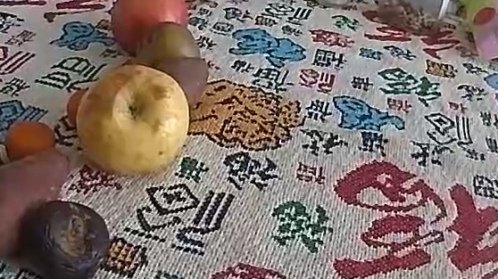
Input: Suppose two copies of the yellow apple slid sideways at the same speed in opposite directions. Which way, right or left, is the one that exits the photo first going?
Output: left
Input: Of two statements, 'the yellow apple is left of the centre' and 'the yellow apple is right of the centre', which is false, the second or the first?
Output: the second
